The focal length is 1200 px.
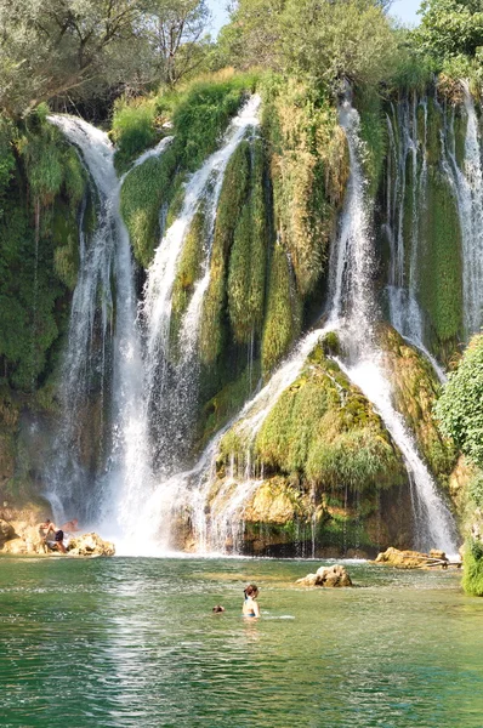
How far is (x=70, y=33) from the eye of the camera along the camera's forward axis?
136 ft

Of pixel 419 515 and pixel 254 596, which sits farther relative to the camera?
pixel 419 515

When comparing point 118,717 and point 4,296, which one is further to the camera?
point 4,296

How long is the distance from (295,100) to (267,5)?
15.1 m

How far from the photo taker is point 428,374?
36.0 metres

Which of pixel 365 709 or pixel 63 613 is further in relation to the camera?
pixel 63 613

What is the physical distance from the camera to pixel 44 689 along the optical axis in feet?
44.4

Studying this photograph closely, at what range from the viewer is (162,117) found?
43.7 meters

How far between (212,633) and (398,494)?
15.3m

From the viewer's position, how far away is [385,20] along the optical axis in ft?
138

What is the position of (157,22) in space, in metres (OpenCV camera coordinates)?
(-3.68, -14.92, 52.50)

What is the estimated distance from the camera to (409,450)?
33219 mm

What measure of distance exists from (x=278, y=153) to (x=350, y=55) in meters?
4.52

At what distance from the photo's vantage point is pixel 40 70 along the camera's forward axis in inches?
1596

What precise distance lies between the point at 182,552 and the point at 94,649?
16304 millimetres

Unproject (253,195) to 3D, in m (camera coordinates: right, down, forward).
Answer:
(0.37, -5.38, 38.47)

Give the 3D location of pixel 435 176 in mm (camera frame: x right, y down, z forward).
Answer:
(6529, -6324, 40531)

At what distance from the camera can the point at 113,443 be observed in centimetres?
3753

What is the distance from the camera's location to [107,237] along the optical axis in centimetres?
4006

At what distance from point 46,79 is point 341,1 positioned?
10992 mm

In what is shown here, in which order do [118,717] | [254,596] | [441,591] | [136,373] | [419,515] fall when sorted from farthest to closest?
[136,373] > [419,515] > [441,591] > [254,596] > [118,717]

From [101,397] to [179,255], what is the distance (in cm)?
516

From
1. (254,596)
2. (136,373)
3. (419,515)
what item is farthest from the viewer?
(136,373)
